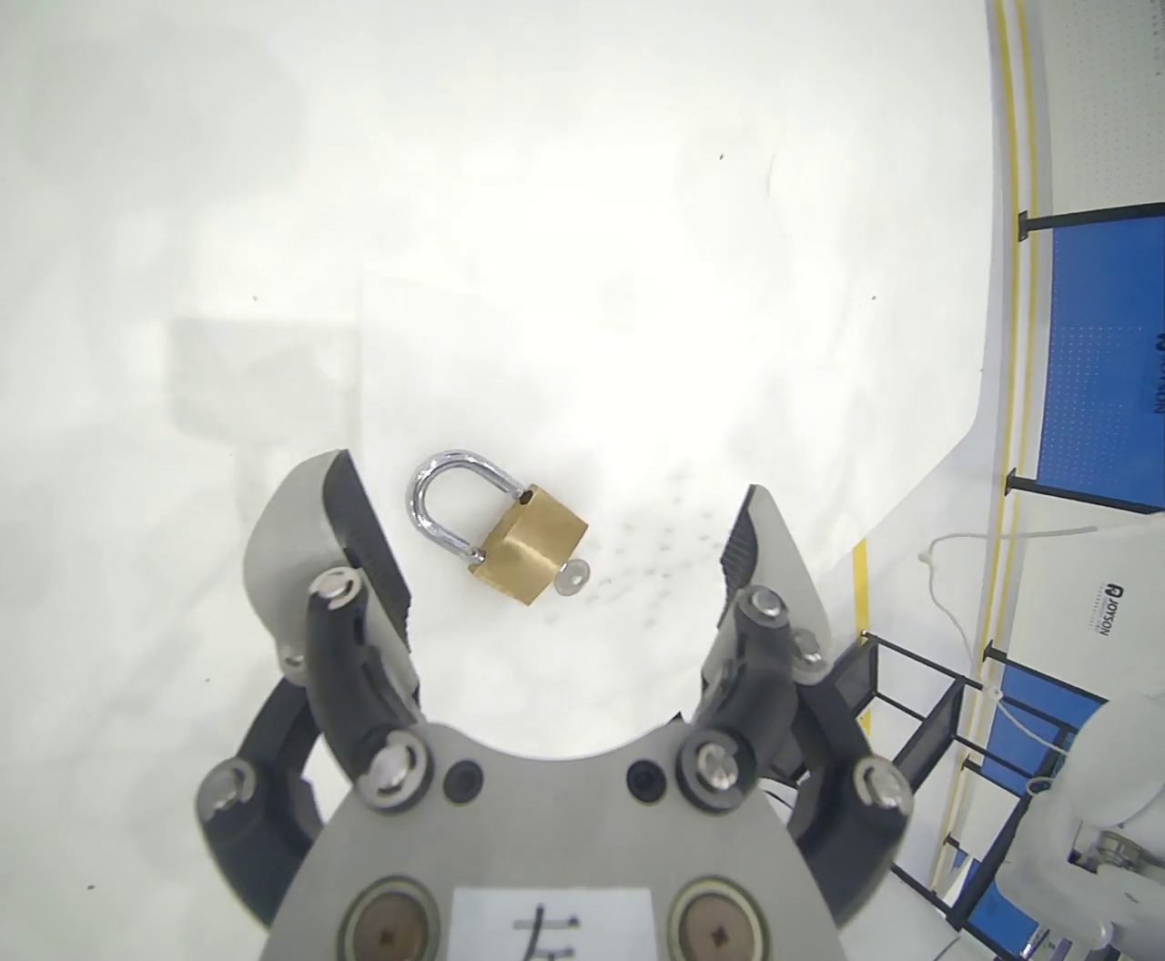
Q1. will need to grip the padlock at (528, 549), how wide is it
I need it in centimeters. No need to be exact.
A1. 4 cm

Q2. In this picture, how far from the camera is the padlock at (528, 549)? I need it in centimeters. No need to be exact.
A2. 17 cm

